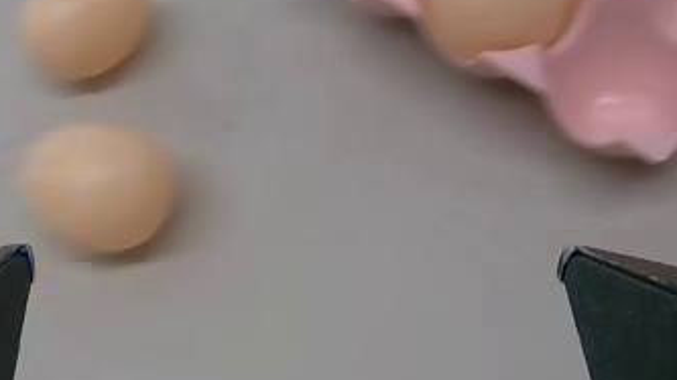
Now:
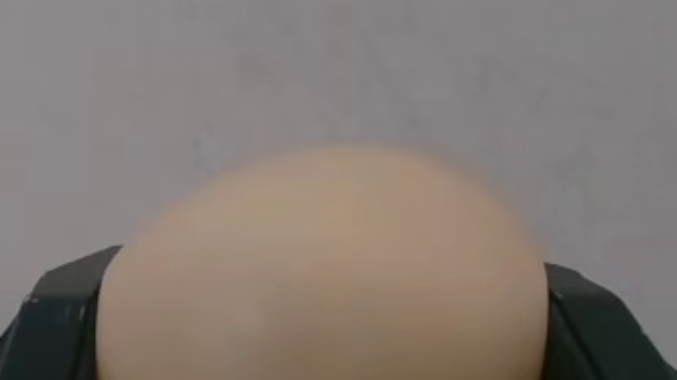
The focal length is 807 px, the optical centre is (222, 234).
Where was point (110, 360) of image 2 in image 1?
[26, 31]
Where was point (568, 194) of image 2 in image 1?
out of view
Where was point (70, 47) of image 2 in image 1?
out of view
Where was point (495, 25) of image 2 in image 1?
out of view
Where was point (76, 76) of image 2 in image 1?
out of view
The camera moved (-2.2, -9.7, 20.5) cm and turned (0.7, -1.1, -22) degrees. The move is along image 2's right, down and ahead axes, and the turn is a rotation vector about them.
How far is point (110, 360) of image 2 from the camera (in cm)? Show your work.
Match in image 1: (26, 31)
Lens distortion: small
With the camera's turn undone = (26, 31) rotated by (-0.7, 1.1, 22) degrees = (130, -13)
Disparity in y = -13 - 360 = -373 px
Pixels from centre = -13 - 234 = -247 px
Depth = (focal length × move down - pixels from centre × move ahead) / disparity = (807 × (-9.7) - (-247) × 20.5) / (-373) = (-7827.9 - (-5063.5)) / (-373) = -2764.4 / (-373) = 7.4 cm
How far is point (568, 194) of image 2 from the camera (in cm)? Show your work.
Match in image 1: out of view, so can't triangulate
Depth ≈ 11.1 cm
